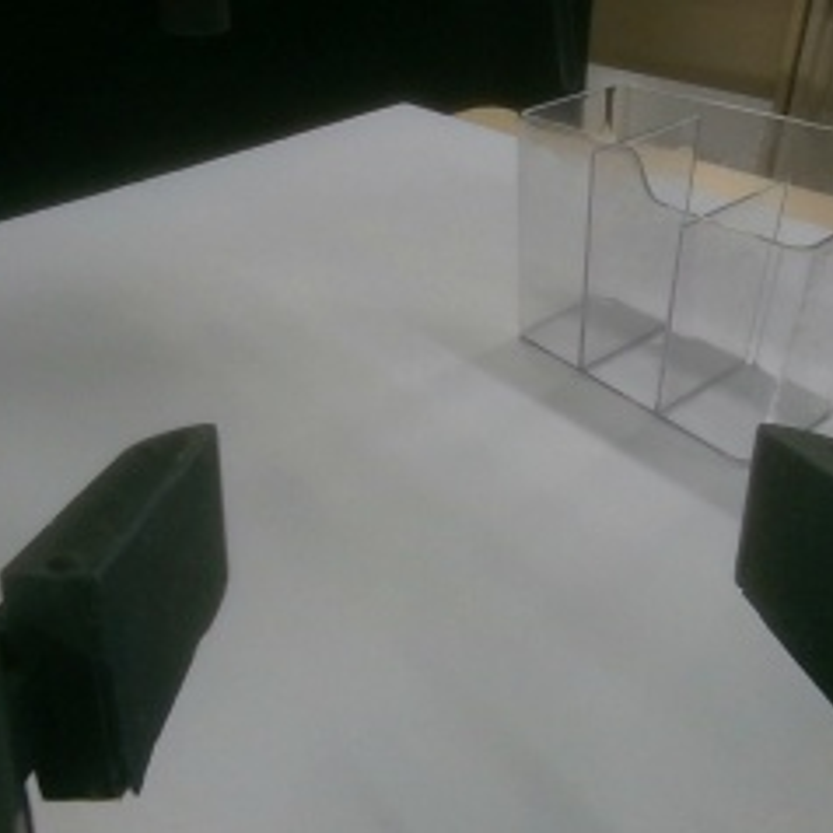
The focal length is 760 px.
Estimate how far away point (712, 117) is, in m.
0.29
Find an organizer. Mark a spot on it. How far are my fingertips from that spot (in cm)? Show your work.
Where the fingertips would meet: pixel (472, 463), depth ≈ 11.2 cm
Organizer: pixel (750, 180), depth ≈ 28.7 cm
Forward = object depth - fingertip depth = 28.7 - 11.2 = 17.5 cm
Right of the fingertips ≈ 12.0 cm
Down from the fingertips ≈ -9.7 cm
Straight-line distance = √(forward² + right² + down²) = √(17.5² + 12.0² + (-9.7)²) = 23.3 cm
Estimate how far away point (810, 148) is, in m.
0.27
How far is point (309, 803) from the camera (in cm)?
19.2
